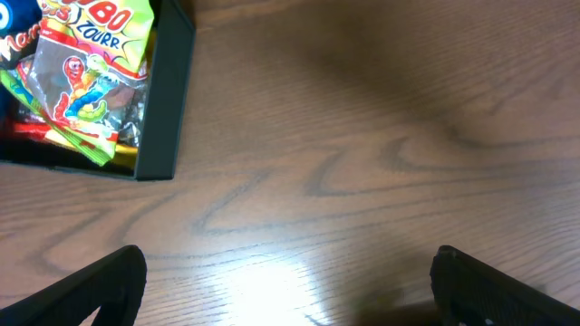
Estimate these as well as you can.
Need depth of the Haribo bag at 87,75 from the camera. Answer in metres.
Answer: About 0.265 m.
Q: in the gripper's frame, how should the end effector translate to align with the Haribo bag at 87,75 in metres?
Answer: Left 0.183 m, then up 0.033 m.
